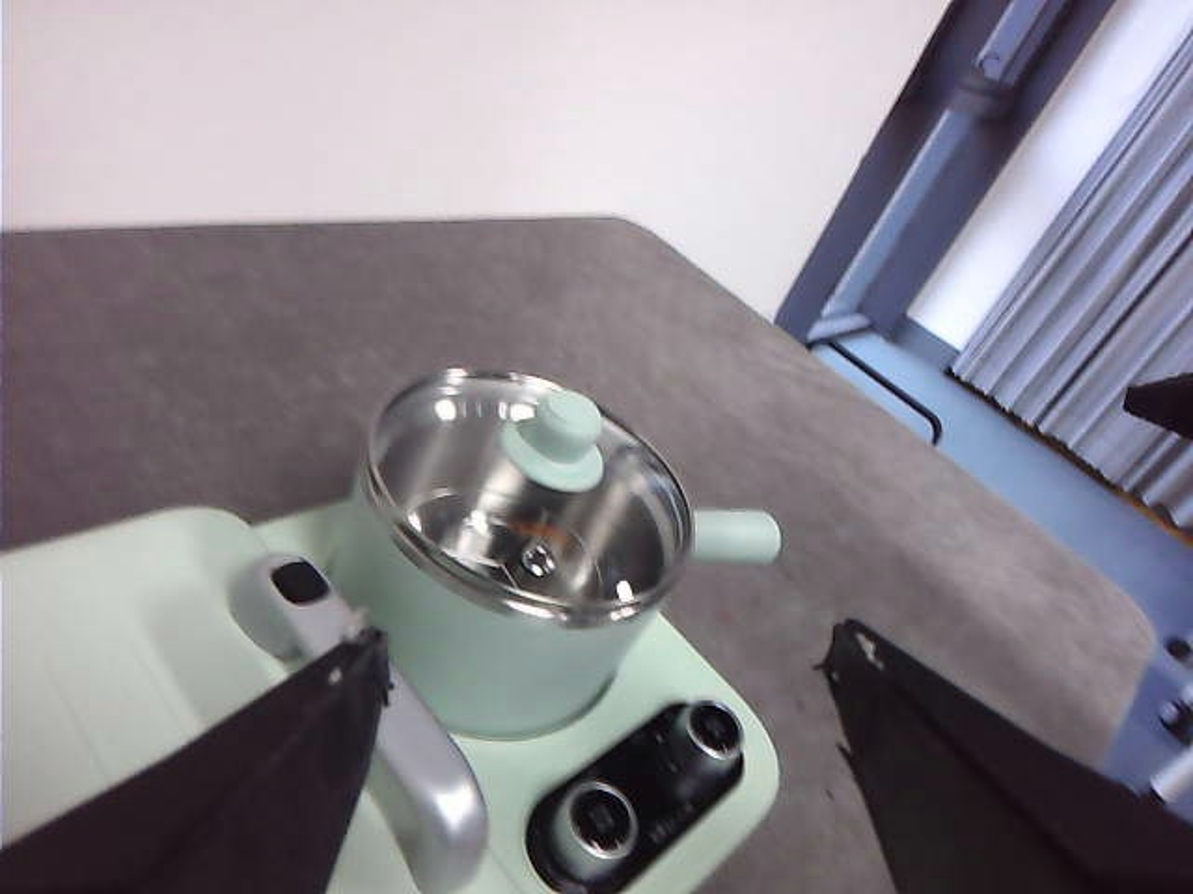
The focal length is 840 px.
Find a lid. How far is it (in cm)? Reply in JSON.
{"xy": [507, 483], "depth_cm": 38.0}
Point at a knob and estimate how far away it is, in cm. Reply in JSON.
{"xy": [593, 827], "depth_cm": 34.9}
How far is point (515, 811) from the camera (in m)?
0.358
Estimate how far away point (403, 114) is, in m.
0.792
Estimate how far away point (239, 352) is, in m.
0.608
